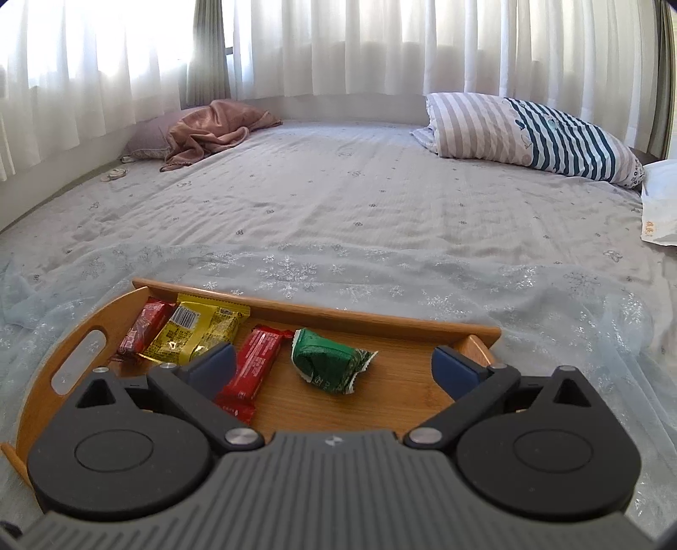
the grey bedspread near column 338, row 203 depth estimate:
52 cm.
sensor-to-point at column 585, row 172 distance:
77 cm.
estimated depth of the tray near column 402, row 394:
21 cm.
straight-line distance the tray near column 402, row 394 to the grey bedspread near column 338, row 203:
37 cm.
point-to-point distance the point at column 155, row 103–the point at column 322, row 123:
75 cm.
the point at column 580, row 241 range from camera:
44 cm.
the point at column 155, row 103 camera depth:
103 cm.
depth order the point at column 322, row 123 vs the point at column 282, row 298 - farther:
The point at column 322, row 123.
